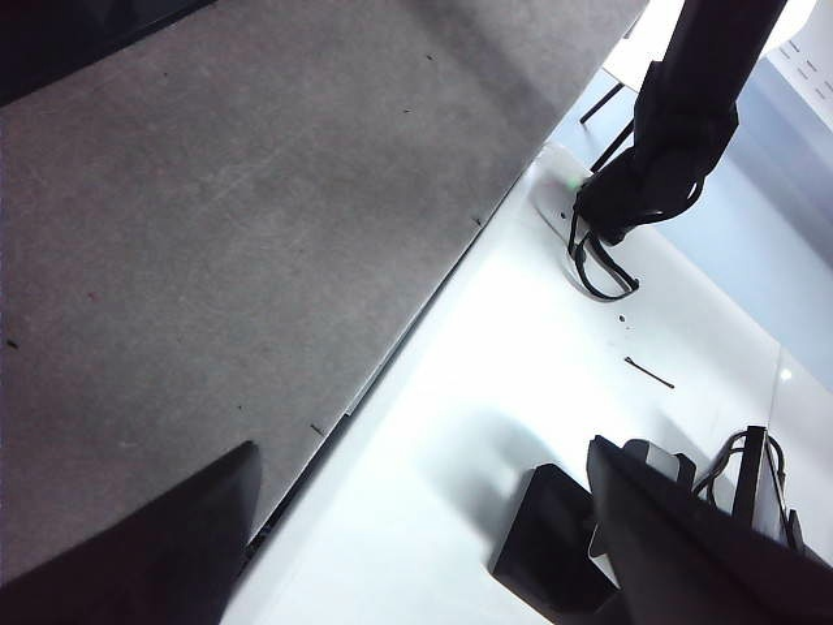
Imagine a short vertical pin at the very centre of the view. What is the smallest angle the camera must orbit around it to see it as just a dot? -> approx. 37°
